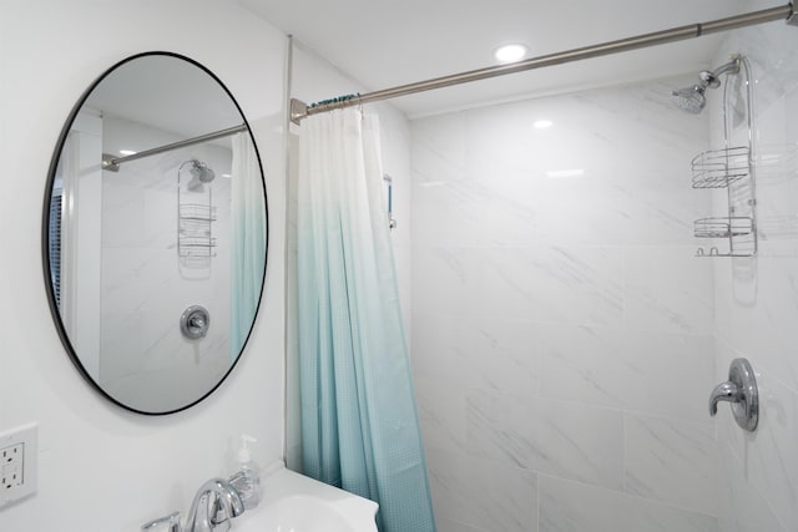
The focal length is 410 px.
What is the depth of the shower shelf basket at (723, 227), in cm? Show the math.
Opposite edges: (693, 228), (753, 227)
True span ≈ 20.8 cm
Span in the image = sqrt((753 - 693)^2 + (228 - 227)^2) = 60 px
Distance from the camera = focal length * true span / span in the image = 410 * 20.8 / 60 = 142.1 cm
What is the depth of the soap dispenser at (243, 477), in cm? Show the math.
Opposite edges: (240, 435), (248, 510)
True span ≈ 21.7 cm
Span in the image = sqrt((248 - 240)^2 + (510 - 435)^2) = 75 px
Distance from the camera = focal length * true span / span in the image = 410 * 21.7 / 75 = 118.6 cm
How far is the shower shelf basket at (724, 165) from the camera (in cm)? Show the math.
Opposite edges: (690, 171), (750, 163)
True span ≈ 20.6 cm
Span in the image = sqrt((750 - 690)^2 + (171 - 163)^2) = 61 px
Distance from the camera = focal length * true span / span in the image = 410 * 20.6 / 61 = 138.5 cm
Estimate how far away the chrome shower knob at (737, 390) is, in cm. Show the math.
Opposite edges: (743, 357), (743, 430)
True span ≈ 22.5 cm
Span in the image = 430 - 357 = 73 px
Distance from the camera = focal length * true span / span in the image = 410 * 22.5 / 73 = 126.4 cm
